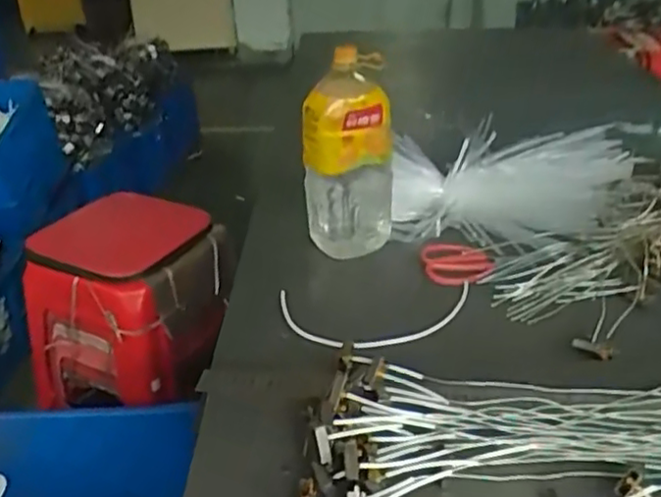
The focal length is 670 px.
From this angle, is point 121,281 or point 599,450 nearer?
point 599,450

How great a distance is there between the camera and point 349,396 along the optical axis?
0.666m

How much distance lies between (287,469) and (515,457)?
20.8 centimetres

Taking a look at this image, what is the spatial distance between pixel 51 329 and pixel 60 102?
1333 millimetres

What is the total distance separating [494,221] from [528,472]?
0.505 metres

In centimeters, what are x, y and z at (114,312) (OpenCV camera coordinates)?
(-35.7, 10.6, 111.5)

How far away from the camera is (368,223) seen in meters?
1.036

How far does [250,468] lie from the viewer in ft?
2.112

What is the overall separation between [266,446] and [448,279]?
1.339 ft

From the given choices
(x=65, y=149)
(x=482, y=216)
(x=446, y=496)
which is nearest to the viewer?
(x=446, y=496)

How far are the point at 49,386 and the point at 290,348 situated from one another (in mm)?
704

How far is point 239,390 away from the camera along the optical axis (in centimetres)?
71.2

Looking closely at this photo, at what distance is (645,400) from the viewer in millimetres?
708

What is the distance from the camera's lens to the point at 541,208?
1063 mm

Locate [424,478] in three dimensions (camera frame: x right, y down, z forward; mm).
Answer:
(82, 202, 593)

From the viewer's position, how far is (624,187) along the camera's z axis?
1027 mm

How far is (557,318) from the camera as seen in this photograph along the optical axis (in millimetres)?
870

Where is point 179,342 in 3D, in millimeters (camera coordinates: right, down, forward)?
(-280, 174, 1256)

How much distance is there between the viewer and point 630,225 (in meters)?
0.991

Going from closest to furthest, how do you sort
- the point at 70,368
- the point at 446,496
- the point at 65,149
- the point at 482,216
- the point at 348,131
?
the point at 446,496
the point at 348,131
the point at 482,216
the point at 70,368
the point at 65,149

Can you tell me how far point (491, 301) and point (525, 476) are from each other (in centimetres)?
33.7

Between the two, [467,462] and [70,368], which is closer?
[467,462]

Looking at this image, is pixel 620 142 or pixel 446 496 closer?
pixel 446 496
